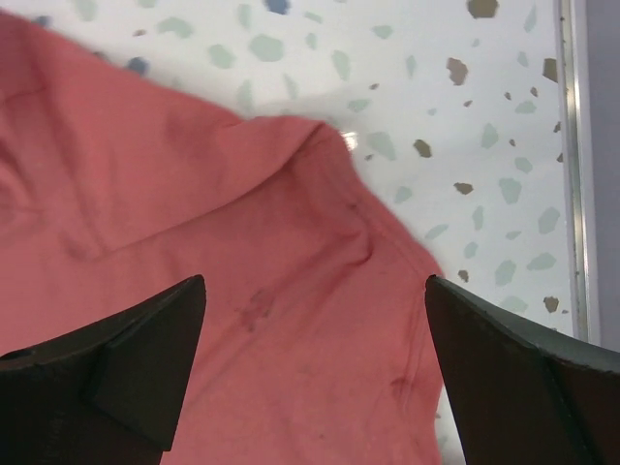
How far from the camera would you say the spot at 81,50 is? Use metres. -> The depth is 0.209 m.
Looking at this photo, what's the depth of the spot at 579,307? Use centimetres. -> The depth is 28.6 cm.
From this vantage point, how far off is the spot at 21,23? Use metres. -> That's 0.203 m.
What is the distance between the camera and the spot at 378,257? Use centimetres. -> I'd say 25.3 cm.
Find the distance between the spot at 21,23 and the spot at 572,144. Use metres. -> Roughly 0.342 m.
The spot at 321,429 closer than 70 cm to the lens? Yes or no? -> Yes.
